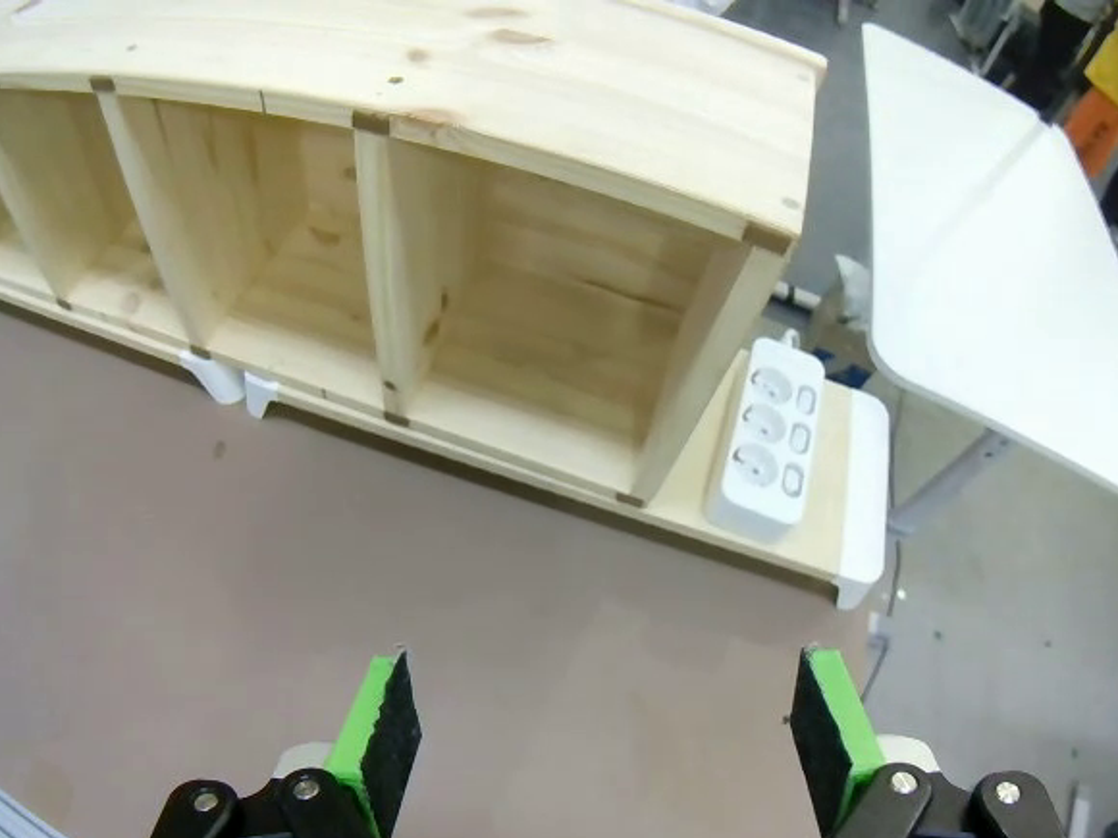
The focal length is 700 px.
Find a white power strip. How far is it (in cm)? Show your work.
Location: (766, 440)
Opposite edges: (731, 429), (812, 450)
Apparent size = √((812 − 731)² + (450 − 429)²) = 84 px
True size ≈ 6.8 cm
Depth = focal length × true size / apparent size = 700 × 6.8 / 84 = 56.7 cm
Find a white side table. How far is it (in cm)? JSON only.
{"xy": [1011, 289], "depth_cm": 90.7}
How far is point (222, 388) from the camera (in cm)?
55.3
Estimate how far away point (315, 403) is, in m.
0.53
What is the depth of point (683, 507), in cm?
54.2
